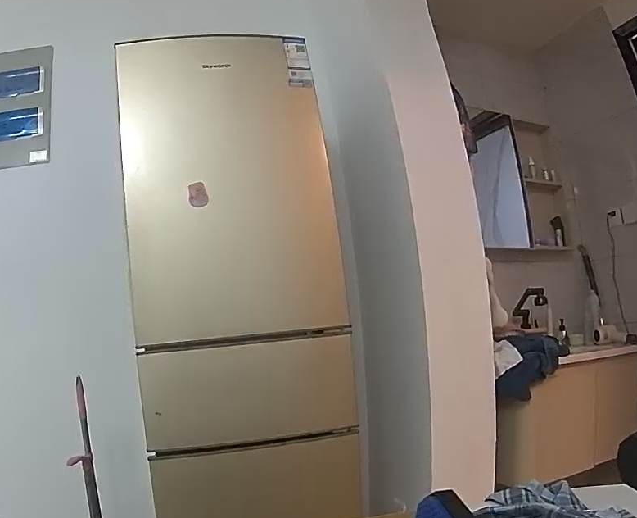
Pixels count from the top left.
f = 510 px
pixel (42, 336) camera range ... 1.45 meters
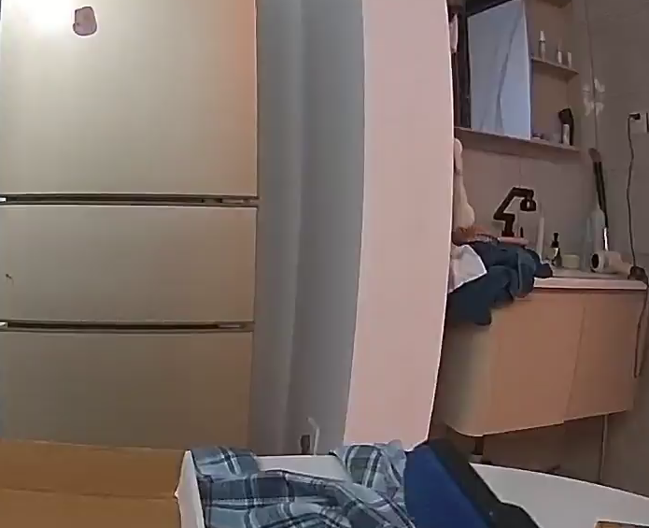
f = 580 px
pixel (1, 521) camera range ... 0.31 meters
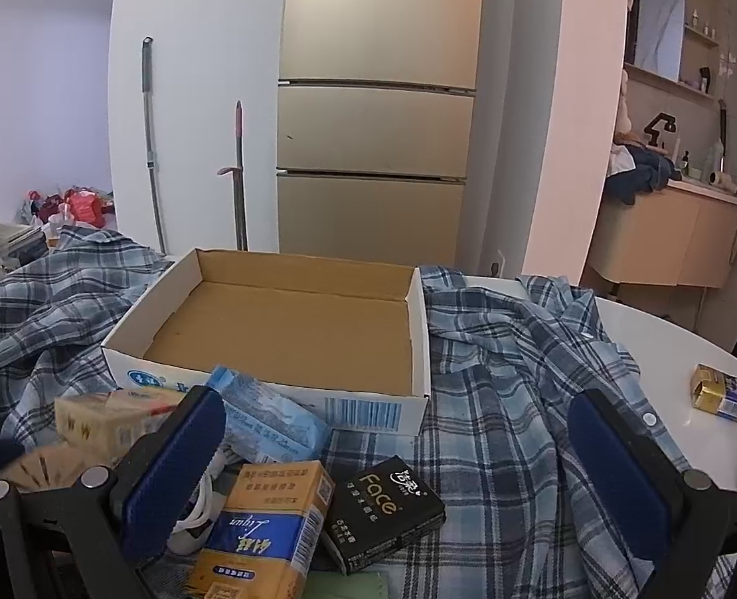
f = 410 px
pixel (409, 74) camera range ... 0.92 meters
